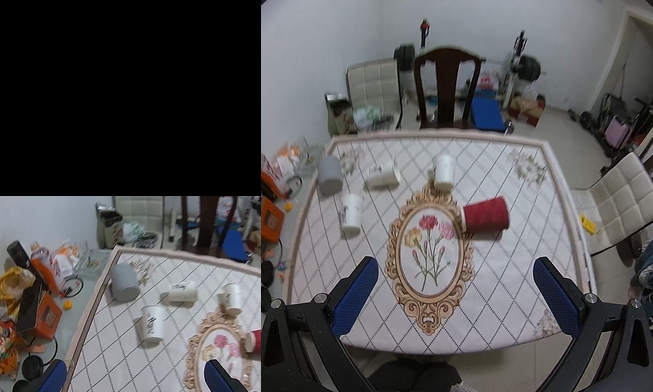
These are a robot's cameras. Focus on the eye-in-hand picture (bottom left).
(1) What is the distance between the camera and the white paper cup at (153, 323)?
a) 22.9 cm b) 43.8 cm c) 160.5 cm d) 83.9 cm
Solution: b)
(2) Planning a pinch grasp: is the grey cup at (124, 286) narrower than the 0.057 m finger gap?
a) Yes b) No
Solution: b)
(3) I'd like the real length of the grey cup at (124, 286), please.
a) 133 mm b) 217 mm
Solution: a)
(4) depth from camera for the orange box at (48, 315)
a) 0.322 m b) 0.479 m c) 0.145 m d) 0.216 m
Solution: b)
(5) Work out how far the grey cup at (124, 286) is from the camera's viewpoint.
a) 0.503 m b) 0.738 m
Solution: a)
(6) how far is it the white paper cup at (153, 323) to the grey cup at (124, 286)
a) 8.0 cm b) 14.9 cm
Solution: b)
